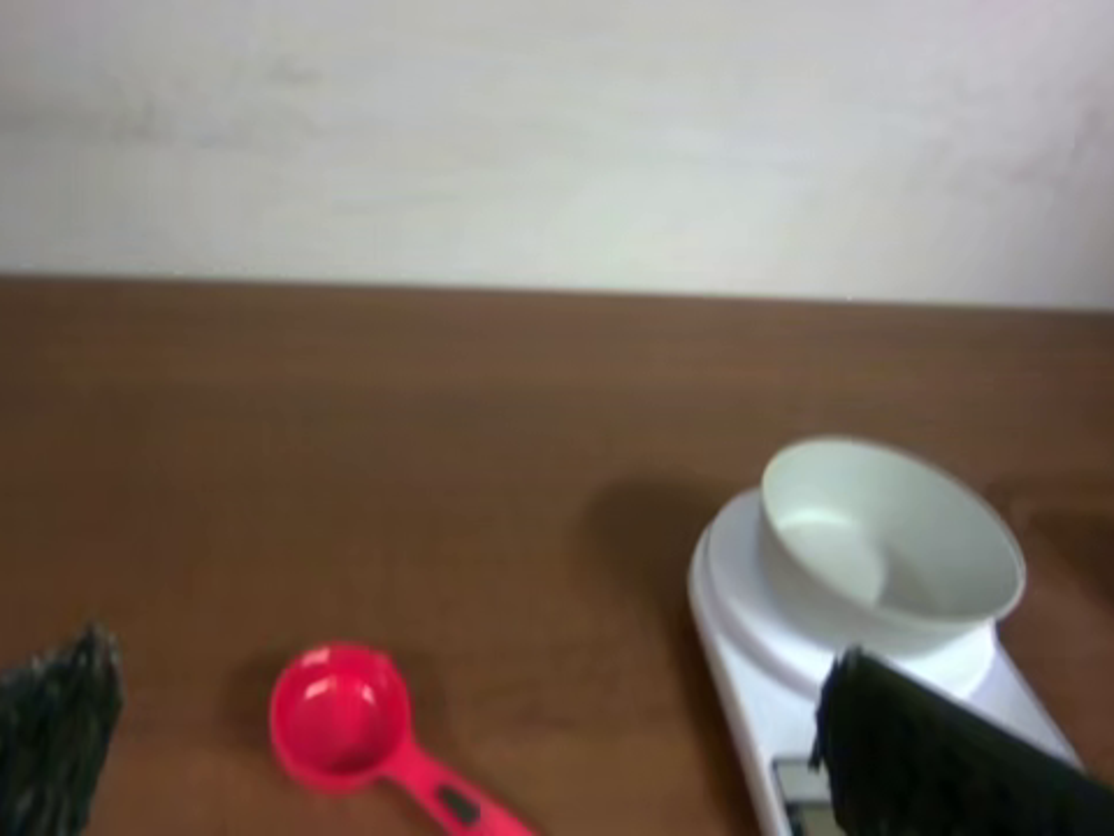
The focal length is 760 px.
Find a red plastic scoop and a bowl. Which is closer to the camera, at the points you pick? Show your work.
Red plastic scoop: pixel (337, 707), depth ≈ 34.3 cm
Bowl: pixel (894, 567), depth ≈ 39.7 cm
Compare the depths: 34.3 < 39.7
Closer to the camera: red plastic scoop
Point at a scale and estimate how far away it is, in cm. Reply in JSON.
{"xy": [767, 660], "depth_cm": 35.6}
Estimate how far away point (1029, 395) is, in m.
0.635
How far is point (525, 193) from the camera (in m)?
0.638
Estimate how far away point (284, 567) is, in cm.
41.2
